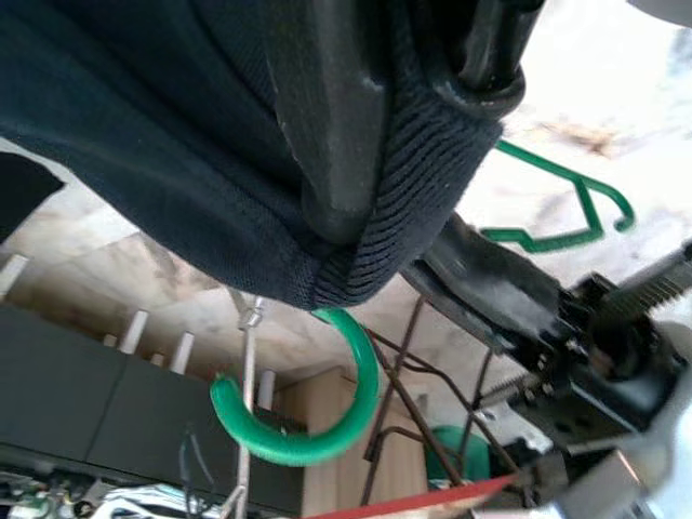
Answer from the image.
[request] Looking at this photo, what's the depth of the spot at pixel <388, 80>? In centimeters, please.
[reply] 7.4
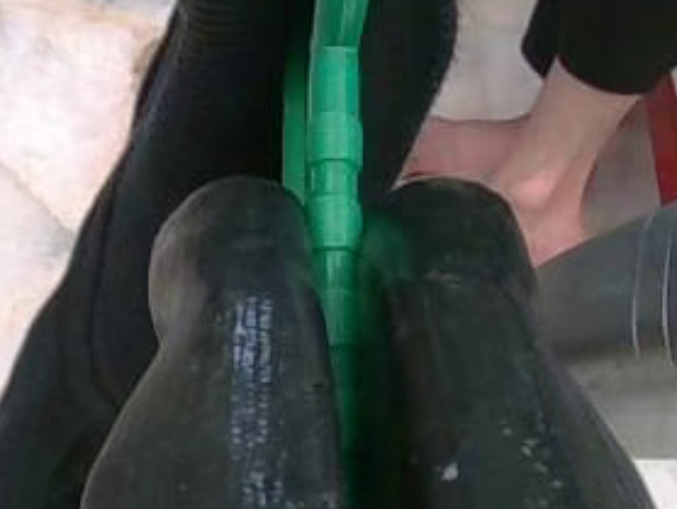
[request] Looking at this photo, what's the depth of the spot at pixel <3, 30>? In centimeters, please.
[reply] 95.9
